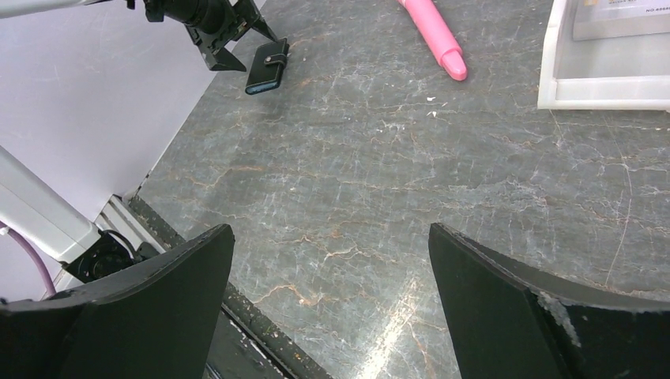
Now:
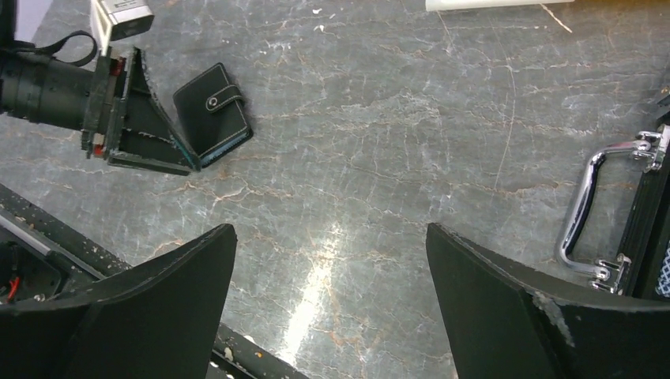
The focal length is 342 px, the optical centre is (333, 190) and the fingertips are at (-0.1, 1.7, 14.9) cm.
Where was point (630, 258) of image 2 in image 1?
out of view
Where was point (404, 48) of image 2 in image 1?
[512, 138]
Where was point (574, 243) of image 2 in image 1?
out of view
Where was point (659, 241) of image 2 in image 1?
out of view
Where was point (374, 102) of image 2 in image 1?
[480, 185]
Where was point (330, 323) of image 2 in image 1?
out of view
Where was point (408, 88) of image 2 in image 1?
[515, 175]
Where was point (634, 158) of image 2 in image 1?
out of view
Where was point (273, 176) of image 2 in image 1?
[380, 242]
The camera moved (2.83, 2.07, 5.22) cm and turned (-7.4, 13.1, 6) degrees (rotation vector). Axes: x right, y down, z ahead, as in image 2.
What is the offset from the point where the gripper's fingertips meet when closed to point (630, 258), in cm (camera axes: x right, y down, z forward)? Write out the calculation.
In image 1: out of view, so can't triangulate
Depth by eye ≈ 21.6 cm
Right of the camera ≈ 19.0 cm
Down from the camera ≈ 4.3 cm
From the fingertips = (right, down, depth) - fingertips = (19.0, 4.3, 21.6) - (-0.1, 1.7, 14.9) = (19.1, 2.6, 6.7) cm
Between the fingers? no
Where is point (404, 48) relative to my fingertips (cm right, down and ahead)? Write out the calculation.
In image 1: (512, 138)
Lens distortion: small
With the camera's turn undone = (512, 138) rotated by (7.4, -13.1, -6) degrees = (417, 84)
Shift in y = 84 - 48 = 36 px
Pixels from centre = 84 - 190 = -106 px
Depth = (focal length × move down - pixels from centre × move ahead) / shift = (342 × 2.07 - (-106) × 5.22) / 36 = (707.94 - (-553.32)) / 36 = 1261.26 / 36 = 35.0 cm
Right of the camera ≈ 7.3 cm
Down from the camera ≈ -14.7 cm
From the fingertips = (right, down, depth) - fingertips = (7.3, -14.7, 35.0) - (-0.1, 1.7, 14.9) = (7.4, -16.4, 20.1) cm
Between the fingers? no
